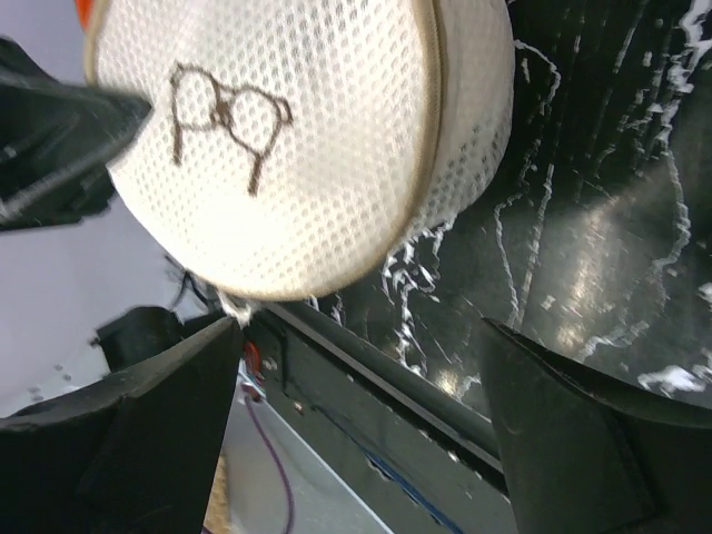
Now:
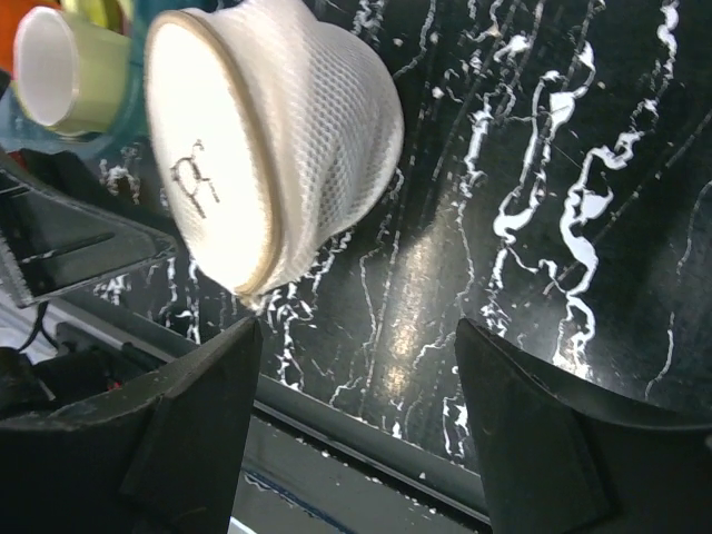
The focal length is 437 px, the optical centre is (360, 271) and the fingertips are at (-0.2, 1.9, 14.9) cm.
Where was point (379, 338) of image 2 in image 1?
[523, 322]
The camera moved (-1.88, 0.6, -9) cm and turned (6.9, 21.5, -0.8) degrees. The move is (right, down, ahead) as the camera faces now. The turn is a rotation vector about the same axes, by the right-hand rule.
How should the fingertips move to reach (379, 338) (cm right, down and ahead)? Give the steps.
Same point in image 1: (523, 322)
Lens distortion: small
Without the rotation = (523, 322) rotated by (-6.9, -21.5, 0.8) degrees = (352, 373)
Disparity in y = 373 - 338 = 35 px
Pixels from centre = 373 - 271 = 102 px
Depth = (focal length * move down - pixels from centre * move ahead) / disparity = (437 * 0.6 - 102 * (-9)) / 35 = (262.2 - (-918)) / 35 = 1180.2 / 35 = 33.7 cm
Right of the camera = (x - centre x) * depth / focal length = (379 - 360) * 33.7 / 437 = 1.5 cm
Down from the camera = (y - centre y) * depth / focal length = (338 - 271) * 33.7 / 437 = 5.2 cm
From the fingertips = (right, down, depth) - fingertips = (1.5, 5.2, 33.7) - (-0.2, 1.9, 14.9) = (1.7, 3.3, 18.8) cm
Between the fingers? no
